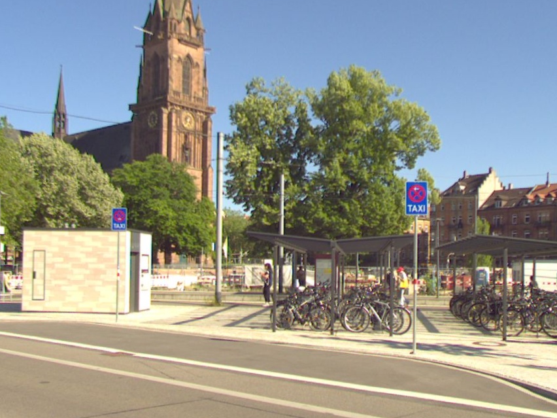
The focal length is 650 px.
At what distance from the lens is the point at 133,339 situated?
14988 mm

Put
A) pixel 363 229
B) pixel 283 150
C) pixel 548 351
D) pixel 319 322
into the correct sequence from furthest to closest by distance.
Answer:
pixel 283 150, pixel 363 229, pixel 319 322, pixel 548 351

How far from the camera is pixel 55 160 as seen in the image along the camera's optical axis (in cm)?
7316

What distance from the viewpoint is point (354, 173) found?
194 feet

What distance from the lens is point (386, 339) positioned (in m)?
16.1

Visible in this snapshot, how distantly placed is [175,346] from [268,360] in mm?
2875

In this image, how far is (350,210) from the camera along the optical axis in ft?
195

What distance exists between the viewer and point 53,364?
10597 millimetres

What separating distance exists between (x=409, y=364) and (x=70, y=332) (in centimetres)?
934

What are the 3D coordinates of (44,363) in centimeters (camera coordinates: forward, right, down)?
(1066, -384, 246)

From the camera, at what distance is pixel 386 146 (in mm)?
59526

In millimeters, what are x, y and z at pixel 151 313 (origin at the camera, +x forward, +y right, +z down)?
(24298, -4713, 3806)

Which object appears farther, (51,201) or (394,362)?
(51,201)

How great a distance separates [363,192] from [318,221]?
461 inches

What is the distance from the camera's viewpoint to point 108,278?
2210 cm

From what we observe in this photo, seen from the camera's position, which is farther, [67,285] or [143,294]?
[143,294]

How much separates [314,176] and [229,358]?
2078 inches

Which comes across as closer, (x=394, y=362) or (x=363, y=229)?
(x=394, y=362)

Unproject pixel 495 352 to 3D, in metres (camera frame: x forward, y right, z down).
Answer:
(13.71, 4.65, 2.97)

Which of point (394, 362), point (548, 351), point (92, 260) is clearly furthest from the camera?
point (92, 260)

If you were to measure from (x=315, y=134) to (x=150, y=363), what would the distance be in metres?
58.9

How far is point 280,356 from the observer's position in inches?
467

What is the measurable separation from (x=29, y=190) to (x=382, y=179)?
3601 centimetres
